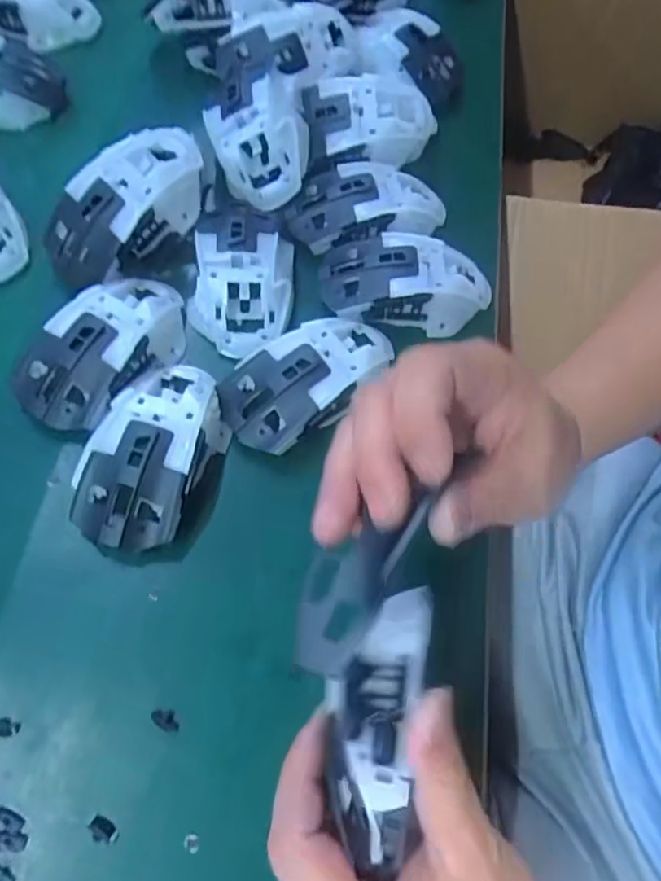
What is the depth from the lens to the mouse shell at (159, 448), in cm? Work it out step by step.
Opposite edges: (202, 370), (97, 547)
Real size across the view: about 11.4 cm
Size in the image = sqrt((202 - 97)^2 + (547 - 370)^2) = 206 px
Focal length: about 610 px
Depth = focal length * real size / size in the image = 610 * 11.4 / 206 = 33.8 cm
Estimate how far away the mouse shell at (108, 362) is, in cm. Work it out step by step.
Opposite edges: (24, 410), (176, 291)
Real size across the view: about 11.5 cm
Size in the image = sqrt((176 - 24)^2 + (410 - 291)^2) = 193 px
Depth = focal length * real size / size in the image = 610 * 11.5 / 193 = 36.3 cm
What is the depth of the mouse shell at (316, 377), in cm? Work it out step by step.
Opposite edges: (231, 432), (384, 335)
Real size across the view: about 10.8 cm
Size in the image = sqrt((384 - 231)^2 + (432 - 335)^2) = 181 px
Depth = focal length * real size / size in the image = 610 * 10.8 / 181 = 36.4 cm
